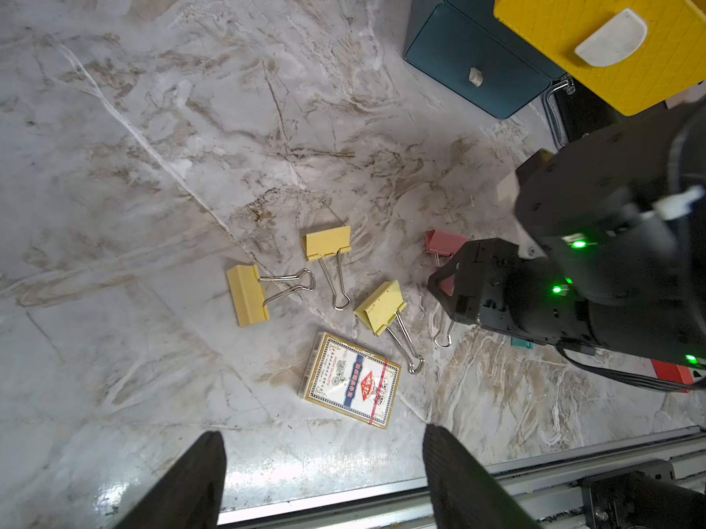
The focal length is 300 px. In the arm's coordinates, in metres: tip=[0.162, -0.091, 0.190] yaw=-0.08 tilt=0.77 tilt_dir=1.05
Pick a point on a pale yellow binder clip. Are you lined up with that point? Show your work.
Pale yellow binder clip: pixel (381, 307)
Going straight down, the gripper lands at: (245, 379)
Error right in the picture ≈ 0.129 m
Error up in the picture ≈ 0.062 m
Picture right, in the arm's axes = (cos(yaw), sin(yaw)) = (cos(-0.08), sin(-0.08)) = (0.997, -0.080)
Picture up, in the arm's axes = (-sin(yaw), cos(yaw)) = (0.080, 0.997)
Move = error right × picture right + error up × picture up = 0.129 × (0.997, -0.080) + 0.062 × (0.080, 0.997) = (0.134, 0.051) m
Target = tip + move = (0.162, -0.091) + (0.134, 0.051) = (0.296, -0.040) m
Distance to move = √(0.134² + 0.051²) = 0.143 m
Lined up (within 0.02 m)? 0.143 ≥ 0.02, so no
